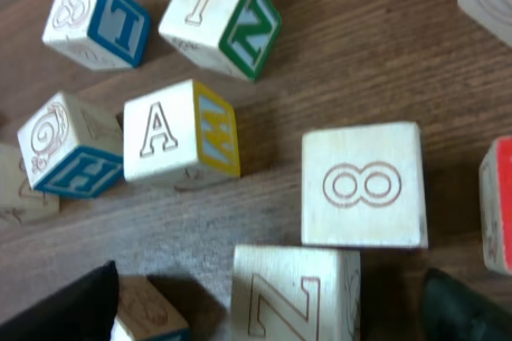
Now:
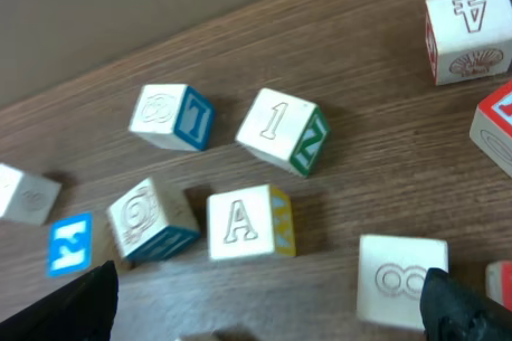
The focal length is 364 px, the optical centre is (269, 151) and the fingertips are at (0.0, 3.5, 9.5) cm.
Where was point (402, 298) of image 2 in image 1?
[360, 206]
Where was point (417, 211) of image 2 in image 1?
[390, 107]
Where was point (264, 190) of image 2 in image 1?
[187, 88]
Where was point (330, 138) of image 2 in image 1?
[282, 31]
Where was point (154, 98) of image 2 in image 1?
out of view
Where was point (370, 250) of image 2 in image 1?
[315, 151]
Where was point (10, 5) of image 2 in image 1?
out of view
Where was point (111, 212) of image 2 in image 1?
[18, 138]
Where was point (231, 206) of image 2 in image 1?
[149, 111]
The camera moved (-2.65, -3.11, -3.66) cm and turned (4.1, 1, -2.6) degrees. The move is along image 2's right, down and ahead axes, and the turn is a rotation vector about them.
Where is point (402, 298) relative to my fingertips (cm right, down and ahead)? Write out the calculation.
Match in image 1: (360, 206)
Lens distortion: small
Without the rotation = (360, 206) rotated by (-4.1, -1, 2.6) degrees = (351, 237)
Shift in y = 237 − 298 = -61 px
Pixels from centre = 237 − 151 = 86 px
Depth = (focal length × move down − pixels from centre × move ahead) / shift = (364 × (-3.11) − 86 × (-3.66)) / (-61) = (-1132.04 − (-314.76)) / (-61) = -817.28 / (-61) = 13.4 cm
Right of the camera = (x − centre x) × depth / focal length = (402 − 269) × 13.4 / 364 = 4.9 cm
Down from the camera = (y − centre y) × depth / focal length = (298 − 151) × 13.4 / 364 = 5.4 cm
Offset = (right, down, depth) − fingertips = (4.9, 5.4, 13.4) − (0.0, 3.5, 9.5) = (4.9, 1.9, 3.9) cm
Between the fingers? no
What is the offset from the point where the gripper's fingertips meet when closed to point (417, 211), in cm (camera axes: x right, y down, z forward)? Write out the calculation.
Match in image 1: (390, 107)
Lens distortion: small
Without the rotation = (390, 107) rotated by (-4.1, -1, 2.6) degrees = (384, 139)
Shift in y = 139 − 211 = -72 px
Pixels from centre = 139 − 151 = -12 px
Depth = (focal length × move down − pixels from centre × move ahead) / shift = (364 × (-3.11) − (-12) × (-3.66)) / (-72) = (-1132.04 − 43.92) / (-72) = -1175.96 / (-72) = 16.3 cm
Right of the camera = (x − centre x) × depth / focal length = (417 − 269) × 16.3 / 364 = 6.6 cm
Down from the camera = (y − centre y) × depth / focal length = (211 − 151) × 16.3 / 364 = 2.7 cm
Offset = (right, down, depth) − fingertips = (6.6, 2.7, 16.3) − (0.0, 3.5, 9.5) = (6.6, -0.8, 6.8) cm
Between the fingers? no
